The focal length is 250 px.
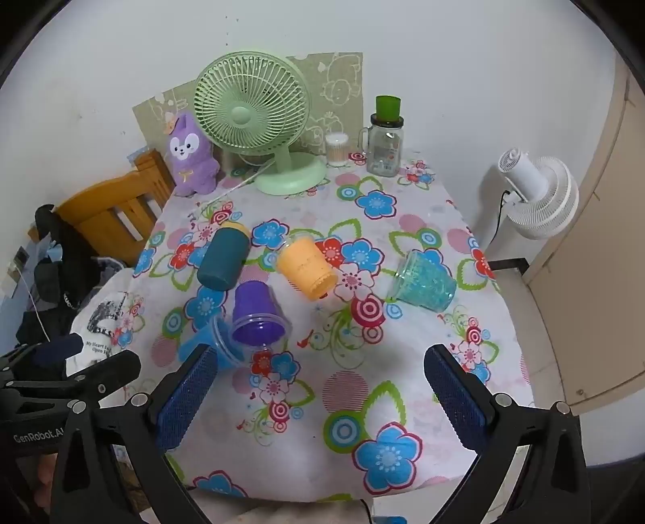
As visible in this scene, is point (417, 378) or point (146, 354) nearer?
point (417, 378)

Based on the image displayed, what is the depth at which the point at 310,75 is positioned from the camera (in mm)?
439

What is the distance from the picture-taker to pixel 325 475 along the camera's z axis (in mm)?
227

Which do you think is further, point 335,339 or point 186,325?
point 186,325

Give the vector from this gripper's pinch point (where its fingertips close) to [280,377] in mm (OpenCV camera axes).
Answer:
(-54, 97, 177)

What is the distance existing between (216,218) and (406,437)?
0.533 meters

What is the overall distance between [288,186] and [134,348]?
455 millimetres

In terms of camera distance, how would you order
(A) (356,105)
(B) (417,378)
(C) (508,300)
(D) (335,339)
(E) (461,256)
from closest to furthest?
1. (B) (417,378)
2. (D) (335,339)
3. (E) (461,256)
4. (A) (356,105)
5. (C) (508,300)

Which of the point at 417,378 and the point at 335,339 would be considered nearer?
the point at 417,378

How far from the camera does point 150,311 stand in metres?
0.380

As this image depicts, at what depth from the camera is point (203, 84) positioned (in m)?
0.283

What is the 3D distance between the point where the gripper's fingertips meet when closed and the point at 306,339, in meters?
0.213

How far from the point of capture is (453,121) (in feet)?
1.736

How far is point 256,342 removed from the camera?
1.066ft

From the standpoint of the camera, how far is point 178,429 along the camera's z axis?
0.219ft

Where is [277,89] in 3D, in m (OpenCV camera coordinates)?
(-0.065, -0.284, 0.297)

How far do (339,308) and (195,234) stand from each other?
0.352 metres

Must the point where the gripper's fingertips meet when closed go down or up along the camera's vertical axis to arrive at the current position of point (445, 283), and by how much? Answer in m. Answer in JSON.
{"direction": "up", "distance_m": 0.026}

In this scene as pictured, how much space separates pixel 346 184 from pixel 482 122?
19.47 inches

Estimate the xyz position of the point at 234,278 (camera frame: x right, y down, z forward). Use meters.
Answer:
(-0.138, 0.005, 0.382)

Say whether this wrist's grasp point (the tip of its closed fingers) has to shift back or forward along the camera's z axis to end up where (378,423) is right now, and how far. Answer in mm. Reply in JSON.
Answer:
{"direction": "forward", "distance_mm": 131}

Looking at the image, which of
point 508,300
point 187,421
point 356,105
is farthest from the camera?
point 508,300

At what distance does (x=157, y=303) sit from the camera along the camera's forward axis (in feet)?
1.274

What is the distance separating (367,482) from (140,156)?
848 millimetres

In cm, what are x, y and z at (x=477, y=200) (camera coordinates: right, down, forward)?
(58.7, -28.4, 76.6)

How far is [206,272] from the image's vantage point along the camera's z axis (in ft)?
1.167

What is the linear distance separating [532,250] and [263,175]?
4.683 ft
